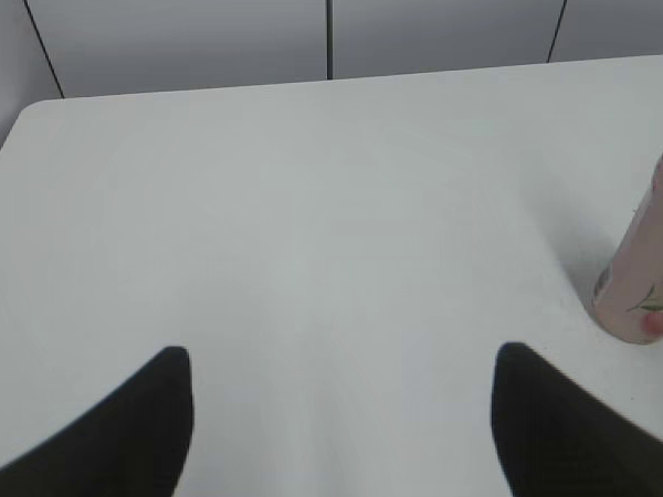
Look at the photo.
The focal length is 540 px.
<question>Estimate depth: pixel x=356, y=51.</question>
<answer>It's roughly 27.3 in from the lens.</answer>
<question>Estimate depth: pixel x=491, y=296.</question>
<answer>It's roughly 16.2 in from the lens.</answer>
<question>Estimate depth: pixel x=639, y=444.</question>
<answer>It's roughly 3.1 in from the lens.</answer>
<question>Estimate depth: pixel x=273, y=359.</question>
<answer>It's roughly 14.9 in from the lens.</answer>
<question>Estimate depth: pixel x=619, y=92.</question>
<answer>It's roughly 23.8 in from the lens.</answer>
